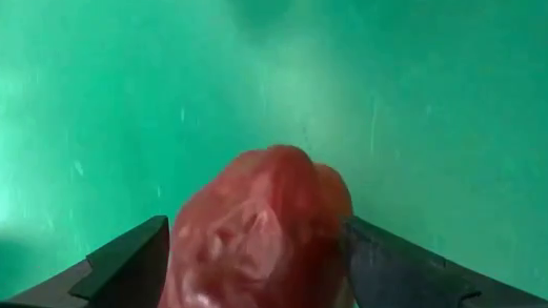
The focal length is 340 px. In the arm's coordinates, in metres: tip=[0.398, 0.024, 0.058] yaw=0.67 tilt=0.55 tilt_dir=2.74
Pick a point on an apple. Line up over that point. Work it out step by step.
Apple: at (256, 266)
Going straight down, the gripper lands at: (258, 233)
Gap right in the image ≈ 0.000 m
Gap up in the image ≈ -0.010 m
Image right, in the arm's axes = (cos(yaw), sin(yaw)) = (cos(0.67), sin(0.67)) = (0.784, 0.621)
Image up, in the arm's axes = (-sin(yaw), cos(yaw)) = (-0.621, 0.784)
Move = gap right * image right + gap up * image up = 0.000 * (0.784, 0.621) + (-0.010) * (-0.621, 0.784) = (0.006, -0.008) m
Target = tip + move = (0.398, 0.024) + (0.006, -0.008) = (0.404, 0.016) m
Length of the move = sqrt(0.006^2 + (-0.008)^2) = 0.010 m
Lined up before moving (within 0.02 m)? 0.010 < 0.02, so yes
